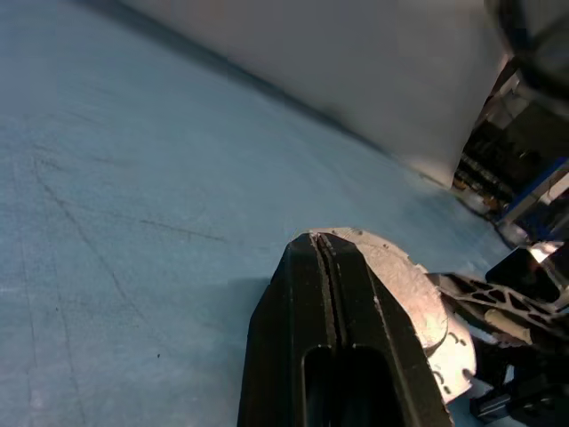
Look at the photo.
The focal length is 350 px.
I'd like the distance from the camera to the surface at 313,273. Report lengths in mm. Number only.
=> 75
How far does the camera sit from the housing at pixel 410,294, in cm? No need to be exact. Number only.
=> 12
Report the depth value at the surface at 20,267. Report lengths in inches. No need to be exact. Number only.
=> 5
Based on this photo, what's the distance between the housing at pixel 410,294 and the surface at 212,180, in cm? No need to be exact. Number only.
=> 16
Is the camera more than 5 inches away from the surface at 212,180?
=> yes
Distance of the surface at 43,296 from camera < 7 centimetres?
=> no
